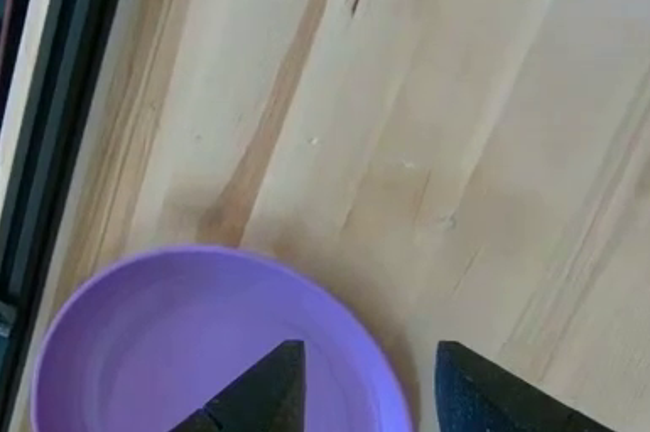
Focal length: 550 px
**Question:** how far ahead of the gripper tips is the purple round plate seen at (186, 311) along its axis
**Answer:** 158 mm

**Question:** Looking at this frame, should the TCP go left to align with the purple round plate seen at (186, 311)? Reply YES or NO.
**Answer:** YES

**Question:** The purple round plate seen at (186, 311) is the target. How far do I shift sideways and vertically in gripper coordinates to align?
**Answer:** left by 83 mm; down by 59 mm

